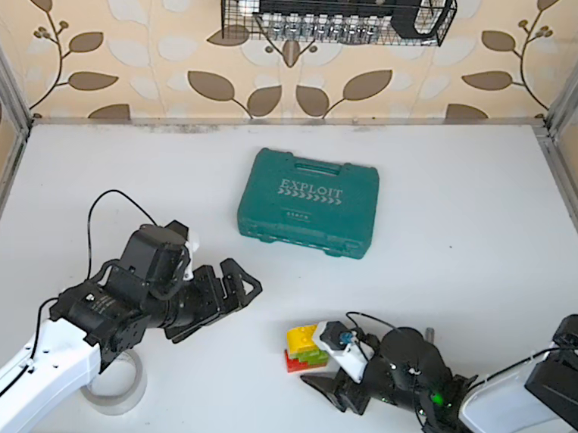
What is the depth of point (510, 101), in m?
1.212
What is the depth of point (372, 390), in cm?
77.6
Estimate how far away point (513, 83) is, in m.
1.187
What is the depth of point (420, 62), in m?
1.142
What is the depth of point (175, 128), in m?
1.223
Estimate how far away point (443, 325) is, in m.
0.924
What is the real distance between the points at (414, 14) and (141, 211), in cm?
52.2
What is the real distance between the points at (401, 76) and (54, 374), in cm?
91.7
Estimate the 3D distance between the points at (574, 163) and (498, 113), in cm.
19.4
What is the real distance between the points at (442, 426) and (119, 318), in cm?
42.0
